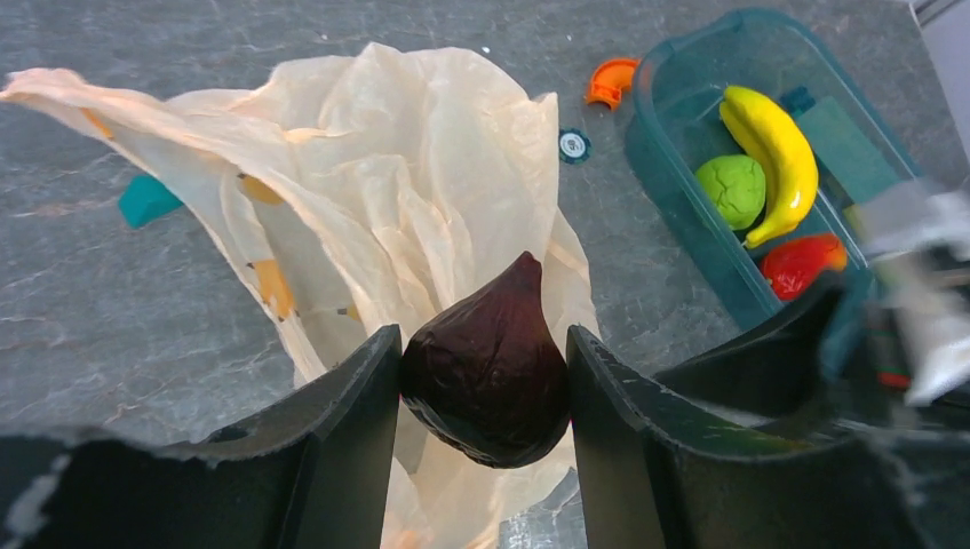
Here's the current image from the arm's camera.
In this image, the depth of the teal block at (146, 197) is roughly 38 centimetres.
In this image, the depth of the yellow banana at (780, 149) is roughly 48 centimetres.
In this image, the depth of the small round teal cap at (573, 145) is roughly 50 centimetres.
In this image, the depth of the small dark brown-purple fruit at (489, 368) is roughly 13 centimetres.
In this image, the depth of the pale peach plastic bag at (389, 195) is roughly 34 centimetres.
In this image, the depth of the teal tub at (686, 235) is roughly 49 centimetres.
